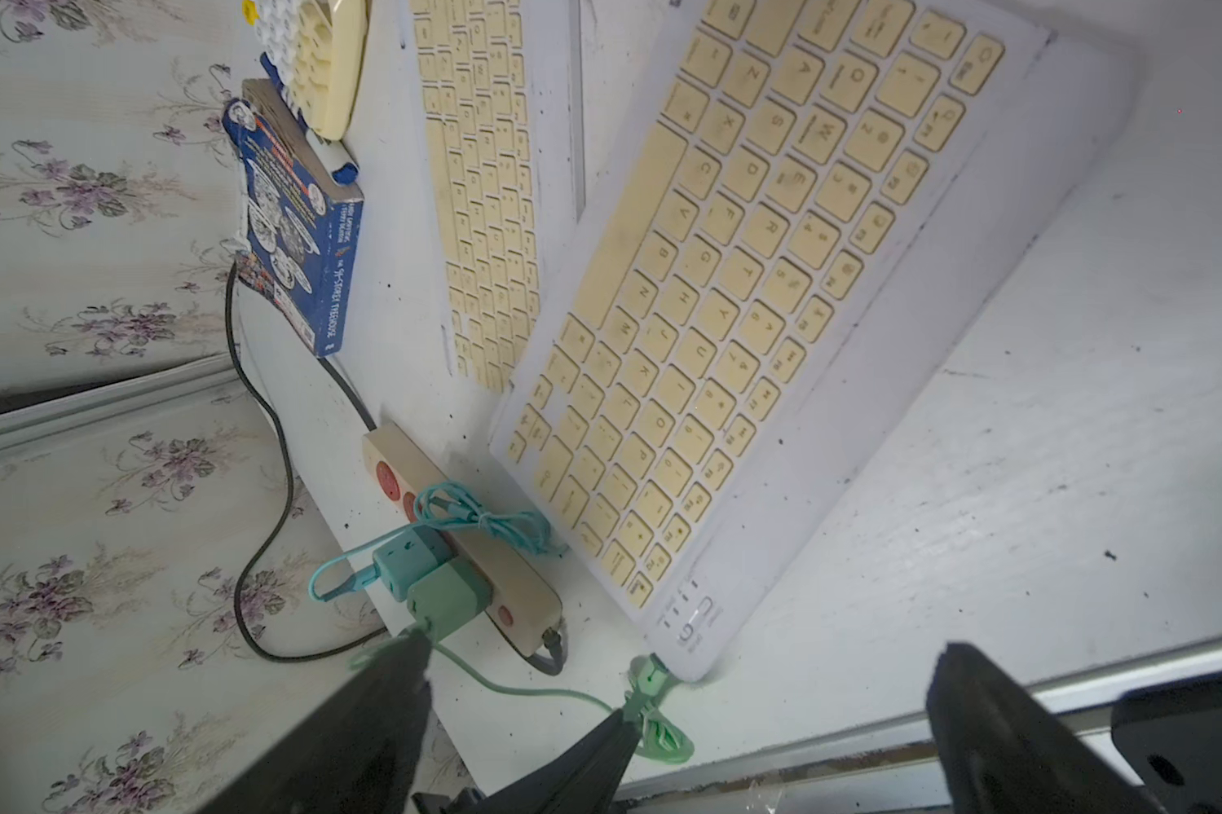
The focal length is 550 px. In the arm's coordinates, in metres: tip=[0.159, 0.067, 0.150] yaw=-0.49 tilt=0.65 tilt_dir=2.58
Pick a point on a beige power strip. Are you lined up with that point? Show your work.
Beige power strip: pixel (526, 603)
Spot straight below the gripper: (918, 363)
Error right in the picture ≈ -0.238 m
Error up in the picture ≈ -0.249 m
Picture right, in the arm's axes = (cos(yaw), sin(yaw)) = (cos(-0.49), sin(-0.49)) = (0.882, -0.471)
Picture up, in the arm's axes = (-sin(yaw), cos(yaw)) = (0.471, 0.882)
Move = error right × picture right + error up × picture up = -0.238 × (0.882, -0.471) + (-0.249) × (0.471, 0.882) = (-0.327, -0.108) m
Target = tip + move = (0.159, 0.067) + (-0.327, -0.108) = (-0.168, -0.041) m
Length of the move = √((-0.327)² + (-0.108)²) = 0.344 m
Lined up (within 0.02 m)? 0.344 ≥ 0.02, so no
